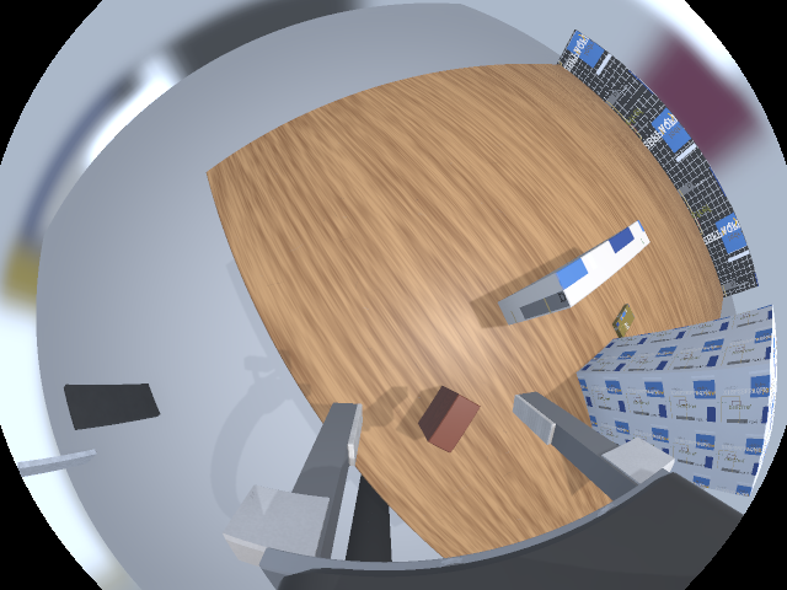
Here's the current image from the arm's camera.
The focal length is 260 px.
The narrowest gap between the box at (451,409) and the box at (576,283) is 9.9 cm.
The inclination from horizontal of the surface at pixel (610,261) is 0°.
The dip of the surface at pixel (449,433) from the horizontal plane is 0°.
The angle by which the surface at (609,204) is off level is 0°.
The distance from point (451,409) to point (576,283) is 14.6 cm.
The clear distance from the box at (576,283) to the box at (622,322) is 8.2 cm.
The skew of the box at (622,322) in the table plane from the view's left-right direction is 36°.
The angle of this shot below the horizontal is 77°.
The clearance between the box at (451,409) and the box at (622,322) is 26.2 cm.
